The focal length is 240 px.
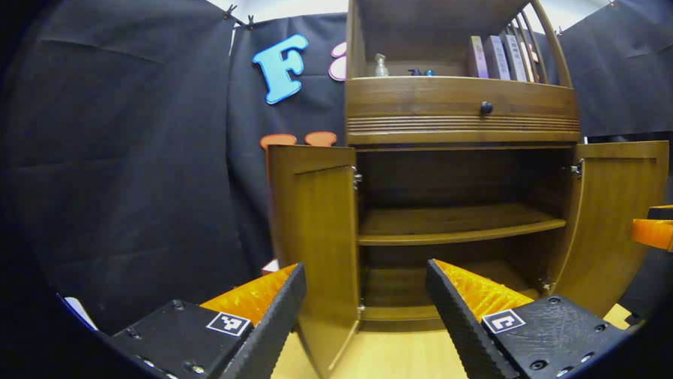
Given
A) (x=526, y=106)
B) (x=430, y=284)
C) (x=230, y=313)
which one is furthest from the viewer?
(x=526, y=106)

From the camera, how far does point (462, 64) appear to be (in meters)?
0.738

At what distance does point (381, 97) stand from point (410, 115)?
0.072 metres

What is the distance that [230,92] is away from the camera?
928 millimetres

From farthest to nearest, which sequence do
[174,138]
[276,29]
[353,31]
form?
[276,29] > [174,138] > [353,31]

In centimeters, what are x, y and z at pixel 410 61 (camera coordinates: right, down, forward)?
(27.6, -56.1, 77.1)

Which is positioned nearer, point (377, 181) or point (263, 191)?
point (377, 181)

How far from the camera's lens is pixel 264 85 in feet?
3.137

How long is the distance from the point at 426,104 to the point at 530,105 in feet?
0.821

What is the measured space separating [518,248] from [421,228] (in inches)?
19.78

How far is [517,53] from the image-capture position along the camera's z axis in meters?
0.502

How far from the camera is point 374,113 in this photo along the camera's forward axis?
1.458ft

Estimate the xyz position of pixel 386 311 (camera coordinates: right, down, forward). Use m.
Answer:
(0.118, 0.376, 0.558)

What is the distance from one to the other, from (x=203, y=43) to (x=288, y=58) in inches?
15.94

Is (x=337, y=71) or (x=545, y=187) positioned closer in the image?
(x=545, y=187)

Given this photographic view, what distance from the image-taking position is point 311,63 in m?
0.912

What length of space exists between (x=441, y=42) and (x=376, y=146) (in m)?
0.703

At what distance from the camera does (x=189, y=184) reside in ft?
2.471

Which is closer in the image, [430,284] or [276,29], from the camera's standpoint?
[430,284]

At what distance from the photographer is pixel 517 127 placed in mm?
383

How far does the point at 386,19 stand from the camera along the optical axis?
2.091ft

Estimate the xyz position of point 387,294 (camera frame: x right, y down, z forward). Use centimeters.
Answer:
(13.4, 35.0, 62.6)

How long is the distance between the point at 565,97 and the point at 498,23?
0.483 m
